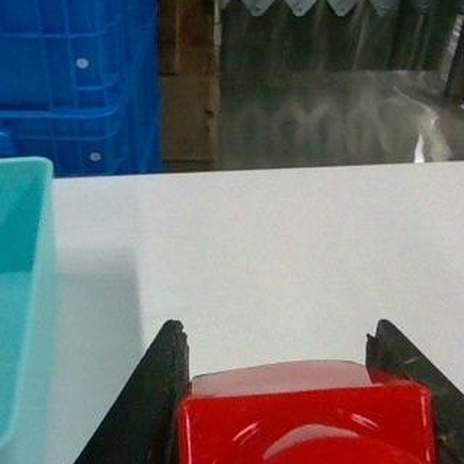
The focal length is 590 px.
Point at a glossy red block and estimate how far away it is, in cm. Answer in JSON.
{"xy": [314, 448], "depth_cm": 6.2}
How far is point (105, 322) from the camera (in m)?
0.424
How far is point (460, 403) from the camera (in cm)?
7.8
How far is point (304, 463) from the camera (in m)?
0.061
